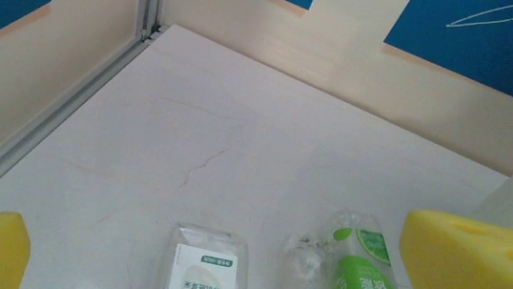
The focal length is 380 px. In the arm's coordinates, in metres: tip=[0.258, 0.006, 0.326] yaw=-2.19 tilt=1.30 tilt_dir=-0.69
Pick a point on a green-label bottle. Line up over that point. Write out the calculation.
Green-label bottle: at (360, 282)
Where the gripper would land: below the picture
Offset right in the picture ≈ 0.211 m
Offset up in the picture ≈ 0.101 m
Picture right, in the arm's axes = (cos(yaw), sin(yaw)) = (cos(-2.19), sin(-2.19)) = (-0.580, -0.814)
Picture up, in the arm's axes = (-sin(yaw), cos(yaw)) = (0.814, -0.580)
Move = offset right × picture right + offset up × picture up = 0.211 × (-0.580, -0.814) + 0.101 × (0.814, -0.580) = (-0.040, -0.230) m
Target = tip + move = (0.258, 0.006) + (-0.040, -0.230) = (0.218, -0.224) m
Length of the move = √((-0.040)² + (-0.230)²) = 0.233 m
Lined up before the move (within 0.02 m)? 0.233 ≥ 0.02, so no
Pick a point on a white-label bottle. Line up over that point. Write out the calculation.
White-label bottle: at (198, 282)
Where the gripper would land: below the picture
Offset right in the picture ≈ 0.049 m
Offset up in the picture ≈ 0.089 m
Picture right, in the arm's axes = (cos(yaw), sin(yaw)) = (cos(-2.19), sin(-2.19)) = (-0.580, -0.814)
Picture up, in the arm's axes = (-sin(yaw), cos(yaw)) = (0.814, -0.580)
Move = offset right × picture right + offset up × picture up = 0.049 × (-0.580, -0.814) + 0.089 × (0.814, -0.580) = (0.044, -0.092) m
Target = tip + move = (0.258, 0.006) + (0.044, -0.092) = (0.302, -0.086) m
Length of the move = √(0.044² + (-0.092)²) = 0.102 m
Lined up before the move (within 0.02 m)? 0.102 ≥ 0.02, so no
